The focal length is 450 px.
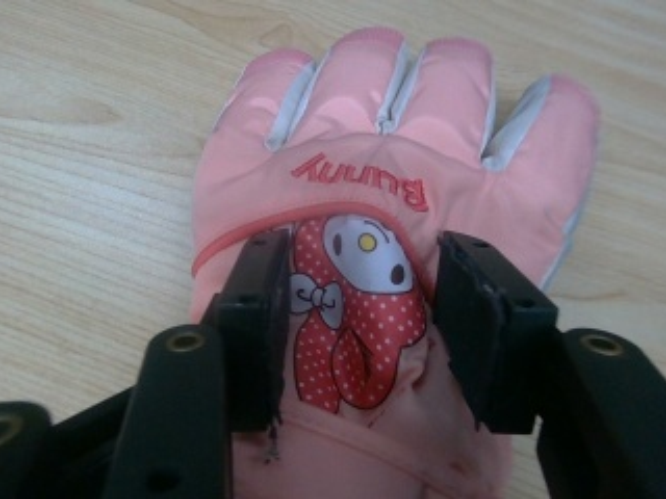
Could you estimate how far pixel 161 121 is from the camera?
15.6 cm

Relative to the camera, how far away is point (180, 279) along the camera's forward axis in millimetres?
136

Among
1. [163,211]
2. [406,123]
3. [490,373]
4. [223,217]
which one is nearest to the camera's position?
[490,373]

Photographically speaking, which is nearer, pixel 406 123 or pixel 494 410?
pixel 494 410

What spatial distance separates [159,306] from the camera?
0.132 meters

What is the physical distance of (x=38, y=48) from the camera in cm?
16.1

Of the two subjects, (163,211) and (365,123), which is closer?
(365,123)

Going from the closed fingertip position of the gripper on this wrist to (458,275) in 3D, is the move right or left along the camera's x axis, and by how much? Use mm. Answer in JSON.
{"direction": "right", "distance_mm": 18}

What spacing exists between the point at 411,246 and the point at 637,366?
0.143 feet

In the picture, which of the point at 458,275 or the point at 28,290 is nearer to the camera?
the point at 458,275

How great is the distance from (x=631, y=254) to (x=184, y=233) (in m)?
0.154

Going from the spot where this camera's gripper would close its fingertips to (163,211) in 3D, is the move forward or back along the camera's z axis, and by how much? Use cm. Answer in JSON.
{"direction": "forward", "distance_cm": 3.1}

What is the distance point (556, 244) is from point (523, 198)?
0.013 m

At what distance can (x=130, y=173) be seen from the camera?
147mm

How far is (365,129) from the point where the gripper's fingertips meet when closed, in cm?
3.7

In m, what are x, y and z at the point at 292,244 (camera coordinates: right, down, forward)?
(-0.008, -0.001, 0.094)

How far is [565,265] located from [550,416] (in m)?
0.100

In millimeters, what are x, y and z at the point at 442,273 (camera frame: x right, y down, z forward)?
(22, 5, 92)

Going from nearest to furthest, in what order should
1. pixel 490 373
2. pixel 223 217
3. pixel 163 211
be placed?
pixel 490 373
pixel 223 217
pixel 163 211

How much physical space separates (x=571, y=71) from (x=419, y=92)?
3.90 inches

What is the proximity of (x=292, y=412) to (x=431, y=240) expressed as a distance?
0.045 m

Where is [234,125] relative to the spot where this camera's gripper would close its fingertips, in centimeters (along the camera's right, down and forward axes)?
(-3.1, -3.8, 0.2)

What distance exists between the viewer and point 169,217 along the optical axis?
14.4 centimetres

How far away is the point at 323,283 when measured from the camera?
0.091 m

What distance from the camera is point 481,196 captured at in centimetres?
10.3

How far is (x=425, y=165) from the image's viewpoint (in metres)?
0.101

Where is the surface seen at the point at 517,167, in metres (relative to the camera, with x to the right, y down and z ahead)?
(0.044, -0.020, 0.110)
